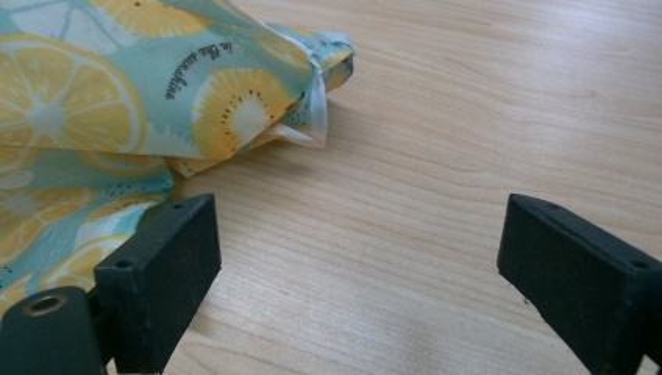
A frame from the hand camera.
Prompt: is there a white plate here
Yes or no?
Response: no

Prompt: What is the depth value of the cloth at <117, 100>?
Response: 5.2 inches or so.

